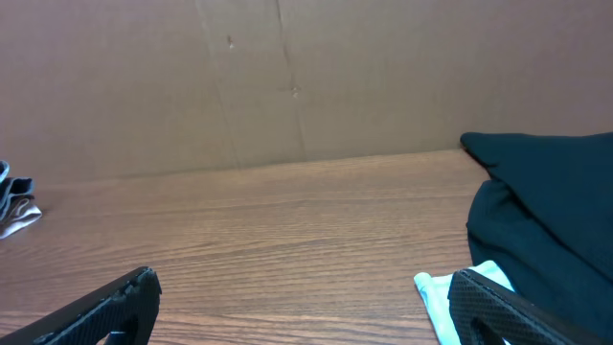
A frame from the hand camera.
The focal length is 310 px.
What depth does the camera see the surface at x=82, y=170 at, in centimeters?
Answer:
About 73.5 centimeters from the camera.
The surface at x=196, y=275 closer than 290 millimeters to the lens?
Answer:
No
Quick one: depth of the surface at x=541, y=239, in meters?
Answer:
About 0.326 meters.
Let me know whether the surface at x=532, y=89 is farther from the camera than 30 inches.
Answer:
No
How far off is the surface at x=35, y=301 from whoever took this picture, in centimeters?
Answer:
I'd estimate 38.3 centimeters.
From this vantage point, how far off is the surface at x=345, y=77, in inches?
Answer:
22.7 inches or so.
